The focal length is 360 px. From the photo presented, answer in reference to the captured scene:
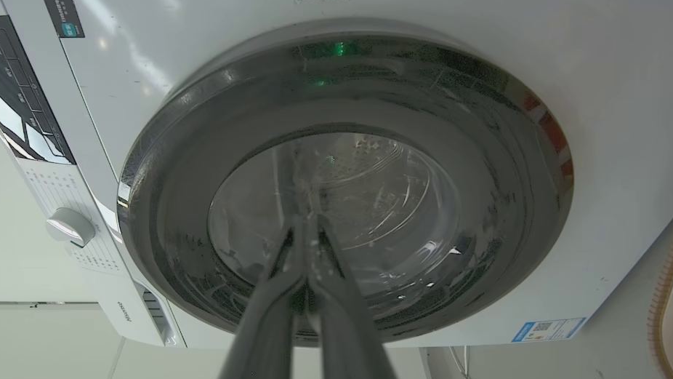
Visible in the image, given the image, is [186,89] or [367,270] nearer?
[186,89]

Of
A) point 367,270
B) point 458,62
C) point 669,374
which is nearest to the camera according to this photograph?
point 458,62

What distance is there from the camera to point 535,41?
33.5 centimetres

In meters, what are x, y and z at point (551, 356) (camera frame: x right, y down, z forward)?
(0.465, 0.360, 0.796)

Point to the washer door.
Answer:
(303, 226)

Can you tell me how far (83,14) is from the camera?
0.285m

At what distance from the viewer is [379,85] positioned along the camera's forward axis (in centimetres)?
28.5

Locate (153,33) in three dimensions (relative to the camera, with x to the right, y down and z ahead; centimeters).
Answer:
(-15.4, -13.2, 29.4)

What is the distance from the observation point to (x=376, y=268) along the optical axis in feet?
1.787

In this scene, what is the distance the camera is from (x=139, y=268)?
0.398 m

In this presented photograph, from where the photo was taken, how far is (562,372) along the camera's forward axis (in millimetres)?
760

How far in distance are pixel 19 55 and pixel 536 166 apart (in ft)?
1.618

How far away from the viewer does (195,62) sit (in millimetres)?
311

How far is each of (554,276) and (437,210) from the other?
26.0 cm

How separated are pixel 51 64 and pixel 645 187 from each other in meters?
0.678

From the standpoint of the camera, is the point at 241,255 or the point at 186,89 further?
the point at 241,255

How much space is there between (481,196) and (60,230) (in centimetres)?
49.3

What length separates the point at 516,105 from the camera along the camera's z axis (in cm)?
31.0
